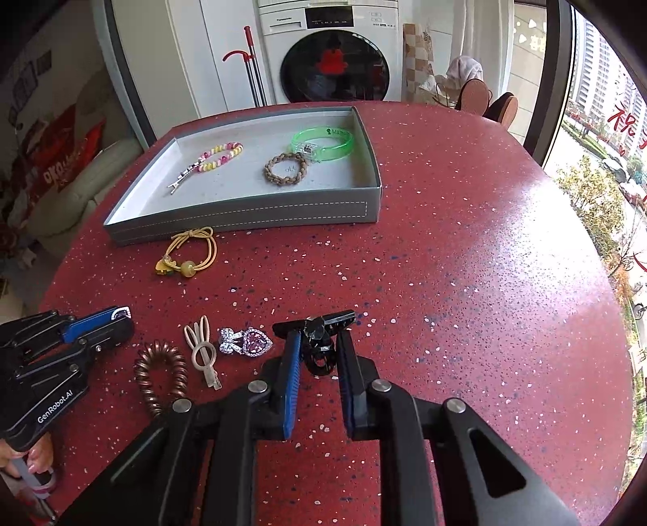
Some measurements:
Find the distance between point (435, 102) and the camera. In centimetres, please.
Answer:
about 70.5 cm
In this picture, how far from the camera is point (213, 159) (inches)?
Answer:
about 11.7 in
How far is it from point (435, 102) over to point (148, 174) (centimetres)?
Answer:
about 97.3 cm
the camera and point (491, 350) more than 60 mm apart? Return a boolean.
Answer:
true
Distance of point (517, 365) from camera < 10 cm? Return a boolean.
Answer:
false
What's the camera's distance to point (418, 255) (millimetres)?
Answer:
about 179 mm
